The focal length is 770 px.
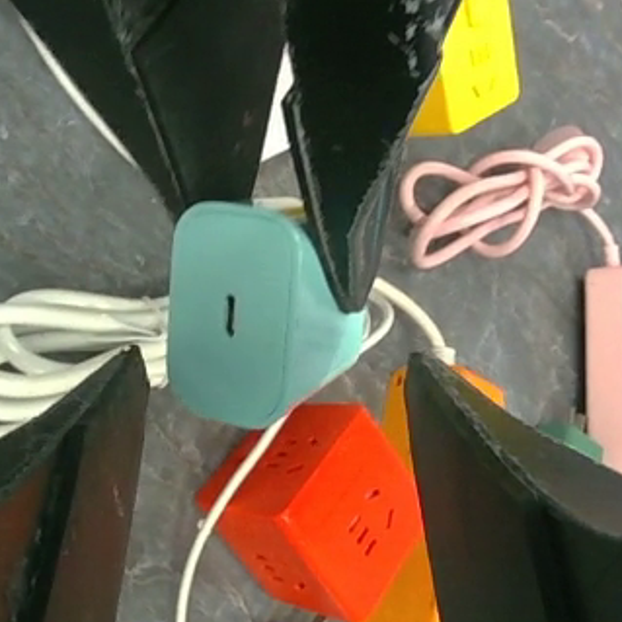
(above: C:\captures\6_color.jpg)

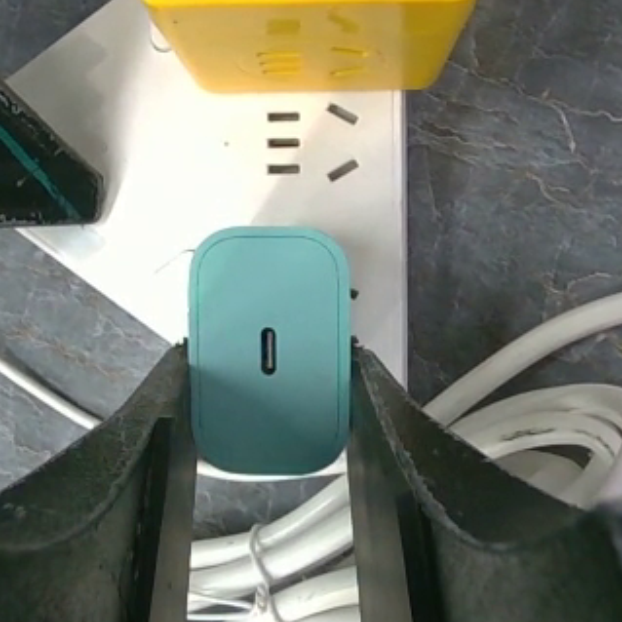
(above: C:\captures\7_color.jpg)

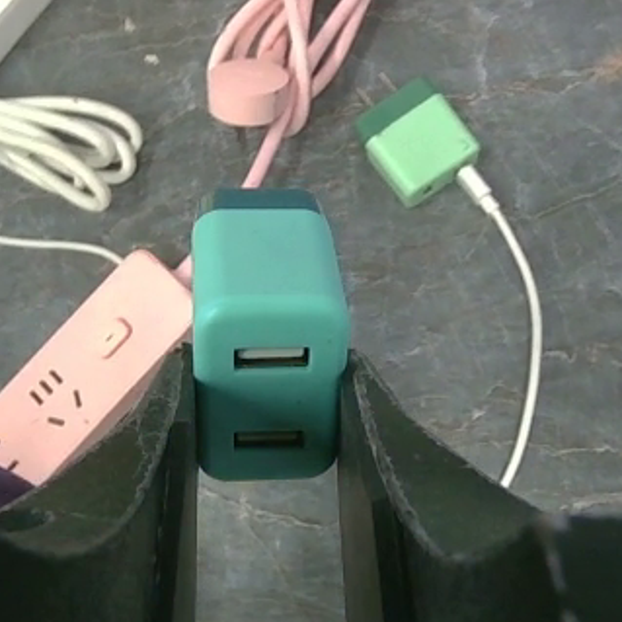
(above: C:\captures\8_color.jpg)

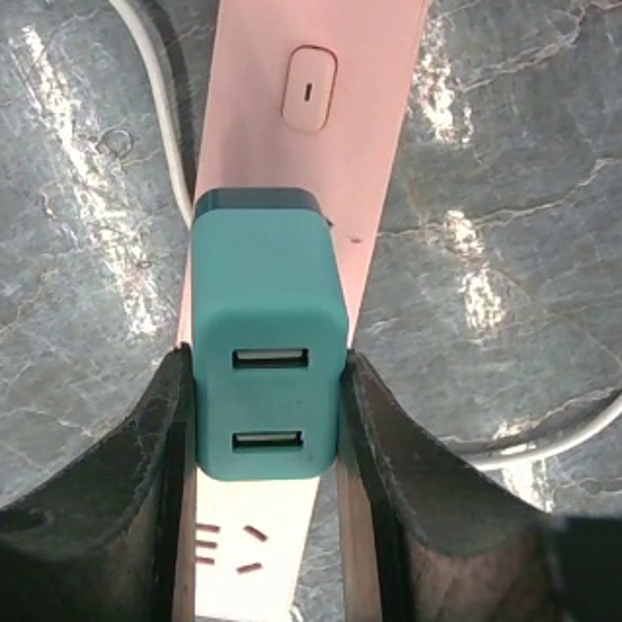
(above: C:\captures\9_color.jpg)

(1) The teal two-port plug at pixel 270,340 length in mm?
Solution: ~55 millimetres
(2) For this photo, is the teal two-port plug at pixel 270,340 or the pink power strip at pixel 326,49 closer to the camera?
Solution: The teal two-port plug
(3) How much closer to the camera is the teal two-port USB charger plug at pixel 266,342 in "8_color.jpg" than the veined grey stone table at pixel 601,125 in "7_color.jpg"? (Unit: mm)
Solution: 70 millimetres
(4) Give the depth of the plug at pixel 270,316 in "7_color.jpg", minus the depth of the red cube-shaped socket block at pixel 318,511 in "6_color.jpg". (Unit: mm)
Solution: -146 millimetres
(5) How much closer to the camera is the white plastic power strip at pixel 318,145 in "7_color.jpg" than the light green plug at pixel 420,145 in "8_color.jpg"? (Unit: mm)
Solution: 154 millimetres
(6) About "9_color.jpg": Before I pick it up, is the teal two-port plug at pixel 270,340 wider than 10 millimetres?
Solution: Yes
